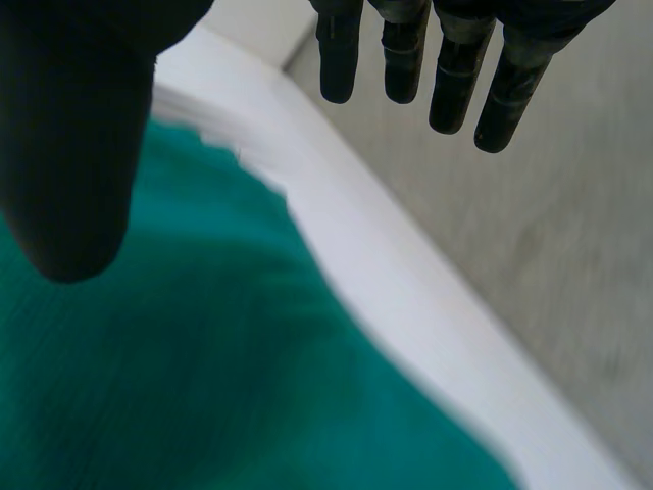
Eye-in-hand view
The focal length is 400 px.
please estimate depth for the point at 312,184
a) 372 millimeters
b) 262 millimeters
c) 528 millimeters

c

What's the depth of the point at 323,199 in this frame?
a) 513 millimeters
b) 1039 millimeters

a

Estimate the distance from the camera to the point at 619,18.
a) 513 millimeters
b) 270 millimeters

a

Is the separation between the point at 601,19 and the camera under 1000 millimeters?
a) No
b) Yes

b

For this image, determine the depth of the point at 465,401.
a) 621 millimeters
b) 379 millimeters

b

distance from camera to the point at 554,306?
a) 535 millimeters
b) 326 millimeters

a

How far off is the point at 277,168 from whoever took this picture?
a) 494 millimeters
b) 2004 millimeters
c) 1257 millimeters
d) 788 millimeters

a

